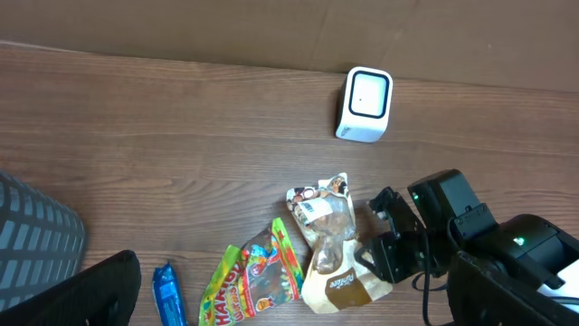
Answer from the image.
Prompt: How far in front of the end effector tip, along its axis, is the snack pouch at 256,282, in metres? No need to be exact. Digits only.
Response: 0.25

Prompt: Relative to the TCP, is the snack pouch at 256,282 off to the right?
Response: no

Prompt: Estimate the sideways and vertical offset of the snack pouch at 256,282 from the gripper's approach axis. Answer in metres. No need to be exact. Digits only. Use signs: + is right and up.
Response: (-0.05, -0.28)

